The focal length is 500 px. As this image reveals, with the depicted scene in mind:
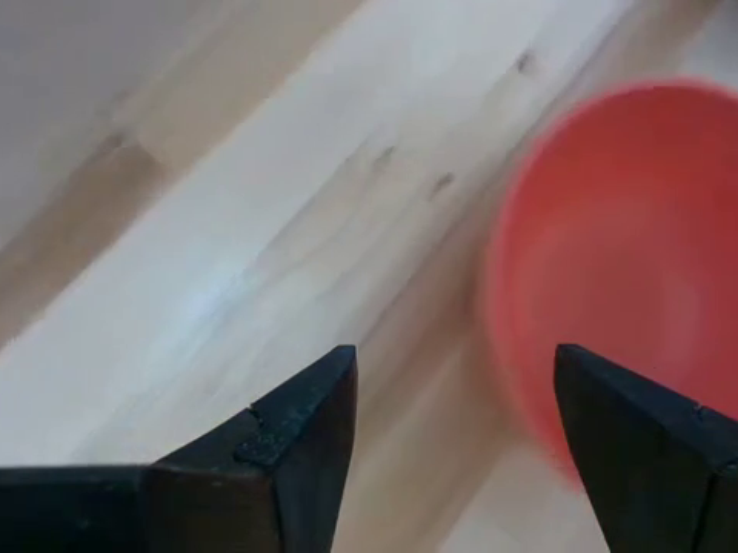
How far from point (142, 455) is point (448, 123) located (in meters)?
0.190

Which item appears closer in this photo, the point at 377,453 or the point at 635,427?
the point at 635,427

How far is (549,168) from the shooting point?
0.184 m

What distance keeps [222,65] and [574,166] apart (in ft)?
0.513

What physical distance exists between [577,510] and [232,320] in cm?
16.9

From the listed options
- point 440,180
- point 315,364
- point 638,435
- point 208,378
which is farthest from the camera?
point 440,180

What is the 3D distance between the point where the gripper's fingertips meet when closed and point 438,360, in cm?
10.6

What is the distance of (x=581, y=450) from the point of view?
8.9 centimetres

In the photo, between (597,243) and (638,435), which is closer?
(638,435)

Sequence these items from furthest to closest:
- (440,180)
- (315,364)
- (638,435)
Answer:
1. (440,180)
2. (315,364)
3. (638,435)

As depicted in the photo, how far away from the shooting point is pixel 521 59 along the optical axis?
0.806 feet

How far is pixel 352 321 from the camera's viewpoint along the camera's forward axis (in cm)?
21.1

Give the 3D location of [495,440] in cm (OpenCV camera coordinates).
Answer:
(5.5, 7.1, 21.0)

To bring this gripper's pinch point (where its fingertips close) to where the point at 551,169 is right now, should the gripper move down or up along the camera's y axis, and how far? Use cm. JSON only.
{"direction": "up", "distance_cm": 6.1}

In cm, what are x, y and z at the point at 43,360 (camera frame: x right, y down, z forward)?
(-11.9, 3.1, 19.2)

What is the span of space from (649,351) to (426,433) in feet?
0.334

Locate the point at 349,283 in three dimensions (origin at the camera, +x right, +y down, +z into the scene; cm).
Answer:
(-0.8, 0.3, 21.4)

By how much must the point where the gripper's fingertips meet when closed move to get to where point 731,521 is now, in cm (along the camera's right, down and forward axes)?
(2.2, 0.8, -5.5)

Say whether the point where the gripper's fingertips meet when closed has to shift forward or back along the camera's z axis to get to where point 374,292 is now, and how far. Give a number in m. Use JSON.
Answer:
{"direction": "forward", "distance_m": 0.106}

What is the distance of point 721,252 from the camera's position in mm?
199

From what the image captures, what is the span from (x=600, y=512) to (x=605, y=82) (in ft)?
0.772

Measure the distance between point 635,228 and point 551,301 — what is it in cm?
5.2

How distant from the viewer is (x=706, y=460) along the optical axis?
2.22 inches

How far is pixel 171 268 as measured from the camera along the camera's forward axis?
0.205 metres

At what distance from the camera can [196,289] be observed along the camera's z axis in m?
0.204

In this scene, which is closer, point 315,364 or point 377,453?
point 315,364

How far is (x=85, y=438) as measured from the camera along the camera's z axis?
18.9 cm
